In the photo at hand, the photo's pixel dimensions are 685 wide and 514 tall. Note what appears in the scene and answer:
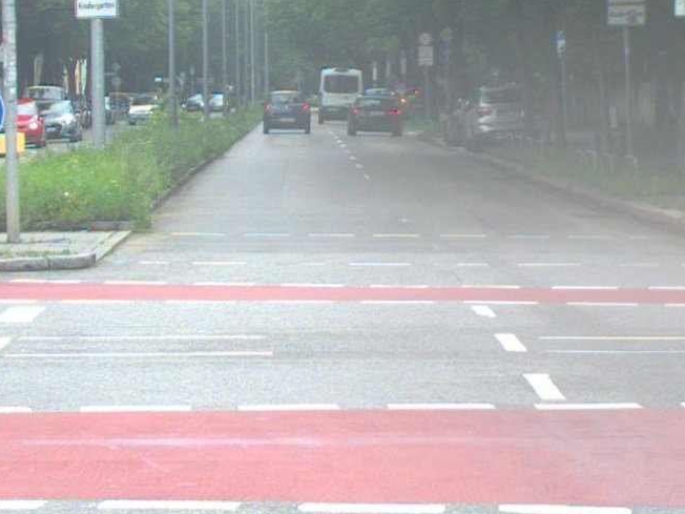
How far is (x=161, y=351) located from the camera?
20.4 m

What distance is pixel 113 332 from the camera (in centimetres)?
2213

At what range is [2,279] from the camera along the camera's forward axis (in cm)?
2827

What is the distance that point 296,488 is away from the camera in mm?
13703

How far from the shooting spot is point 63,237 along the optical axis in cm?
3456

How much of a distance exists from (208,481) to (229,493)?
0.50m

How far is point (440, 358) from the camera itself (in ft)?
65.4

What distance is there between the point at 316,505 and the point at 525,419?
3.43 meters

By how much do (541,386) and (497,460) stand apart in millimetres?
3849

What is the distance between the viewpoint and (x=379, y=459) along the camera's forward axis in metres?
14.7

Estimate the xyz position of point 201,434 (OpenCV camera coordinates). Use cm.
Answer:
(-61, 77, 1565)

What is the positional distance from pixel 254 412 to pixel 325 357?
127 inches

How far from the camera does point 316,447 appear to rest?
15.0 metres

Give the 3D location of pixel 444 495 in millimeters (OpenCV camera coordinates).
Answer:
(385, 886, 13510)

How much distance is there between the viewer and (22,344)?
21182 mm

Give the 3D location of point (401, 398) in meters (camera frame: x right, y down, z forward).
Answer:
(0.29, 0.69, 17.61)
